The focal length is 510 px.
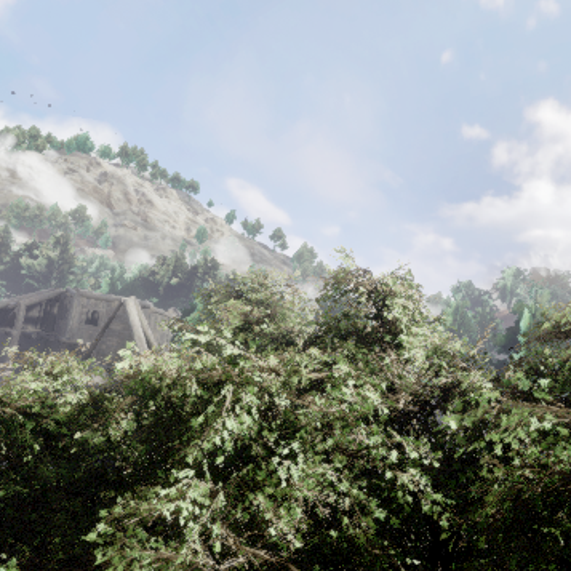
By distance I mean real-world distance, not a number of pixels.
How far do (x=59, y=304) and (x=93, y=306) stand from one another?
101 inches

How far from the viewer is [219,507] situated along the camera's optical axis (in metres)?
3.96

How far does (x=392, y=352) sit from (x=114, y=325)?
19.7 metres

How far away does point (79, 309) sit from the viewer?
108 feet

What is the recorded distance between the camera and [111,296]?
34043 mm

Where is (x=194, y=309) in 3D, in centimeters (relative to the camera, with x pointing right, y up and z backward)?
(-670, -199, -4083)

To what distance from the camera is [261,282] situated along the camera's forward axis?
14110 mm

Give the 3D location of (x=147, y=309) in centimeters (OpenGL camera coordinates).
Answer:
(-871, -171, -3523)

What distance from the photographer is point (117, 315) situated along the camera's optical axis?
79.2 ft

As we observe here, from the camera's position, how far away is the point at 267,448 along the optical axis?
14.7 feet

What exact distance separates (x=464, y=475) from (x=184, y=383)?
2840 mm

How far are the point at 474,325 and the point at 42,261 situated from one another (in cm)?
5668

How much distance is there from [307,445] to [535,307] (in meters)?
24.9

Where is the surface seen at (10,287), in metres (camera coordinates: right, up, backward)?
(-35.32, -0.55, -73.55)

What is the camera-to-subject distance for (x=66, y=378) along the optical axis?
682cm

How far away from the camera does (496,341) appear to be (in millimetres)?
26476

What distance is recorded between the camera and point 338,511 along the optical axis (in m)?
4.05
